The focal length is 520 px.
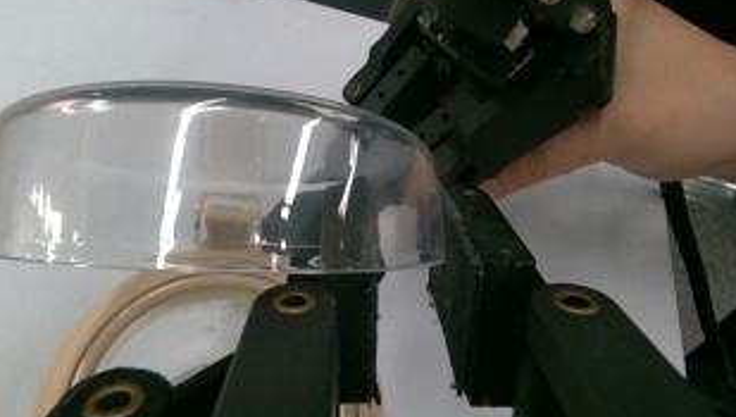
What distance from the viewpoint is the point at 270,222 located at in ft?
0.239

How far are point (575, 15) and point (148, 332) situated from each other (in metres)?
0.196

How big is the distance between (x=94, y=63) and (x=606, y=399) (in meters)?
0.314

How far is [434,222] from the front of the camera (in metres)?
0.094

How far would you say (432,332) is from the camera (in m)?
0.242

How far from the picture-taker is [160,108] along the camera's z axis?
0.227 ft

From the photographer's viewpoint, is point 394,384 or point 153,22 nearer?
point 394,384

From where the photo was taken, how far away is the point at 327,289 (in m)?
0.083

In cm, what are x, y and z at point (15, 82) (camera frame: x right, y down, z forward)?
(-19.2, -6.9, 27.1)

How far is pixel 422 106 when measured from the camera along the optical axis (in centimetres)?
20.1

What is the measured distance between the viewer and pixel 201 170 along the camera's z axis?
7.0cm

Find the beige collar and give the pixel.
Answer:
[117,306]

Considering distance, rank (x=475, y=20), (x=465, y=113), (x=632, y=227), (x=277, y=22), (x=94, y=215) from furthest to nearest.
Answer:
(x=277, y=22), (x=632, y=227), (x=465, y=113), (x=475, y=20), (x=94, y=215)

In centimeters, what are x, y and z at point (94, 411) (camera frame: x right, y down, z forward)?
(-3.1, 2.3, 5.7)

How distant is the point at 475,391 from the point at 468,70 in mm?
111

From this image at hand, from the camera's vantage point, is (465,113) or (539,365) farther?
(465,113)

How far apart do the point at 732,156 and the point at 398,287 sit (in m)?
0.144

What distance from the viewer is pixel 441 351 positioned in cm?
23.8
